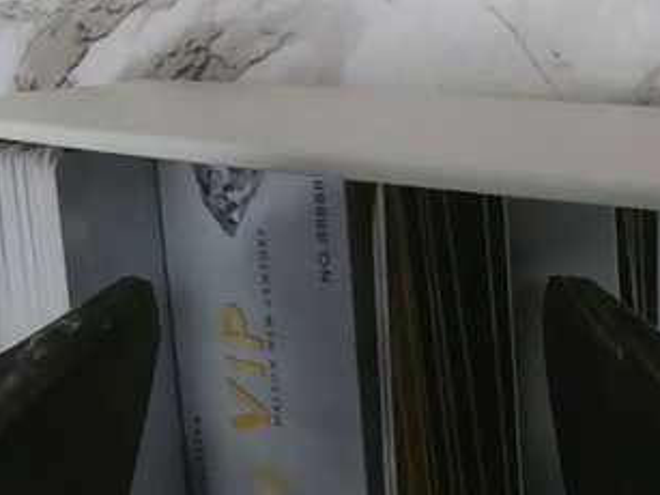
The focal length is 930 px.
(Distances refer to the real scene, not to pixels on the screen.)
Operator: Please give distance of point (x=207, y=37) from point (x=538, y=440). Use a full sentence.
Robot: The vector from point (x=207, y=37) to point (x=538, y=440) has a length of 0.110 m.
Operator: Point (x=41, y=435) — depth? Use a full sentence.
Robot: In this image, the depth of point (x=41, y=435) is roughly 0.101 m.
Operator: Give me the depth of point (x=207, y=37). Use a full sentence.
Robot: Relative to the camera, point (x=207, y=37) sits at a depth of 0.205 m.
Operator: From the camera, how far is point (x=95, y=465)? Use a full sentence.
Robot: In this image, the depth of point (x=95, y=465) is roughly 0.120 m.
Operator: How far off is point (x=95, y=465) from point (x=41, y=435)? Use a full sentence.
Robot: The real-world distance between point (x=41, y=435) and point (x=95, y=465) is approximately 0.020 m.
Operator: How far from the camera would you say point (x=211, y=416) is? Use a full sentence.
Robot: The distance between the lens and point (x=211, y=416) is 0.183 m.
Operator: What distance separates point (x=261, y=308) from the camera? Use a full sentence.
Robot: From the lens, point (x=261, y=308) is about 0.169 m away.
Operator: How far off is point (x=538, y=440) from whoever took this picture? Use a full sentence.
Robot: Point (x=538, y=440) has a depth from the camera of 0.174 m.
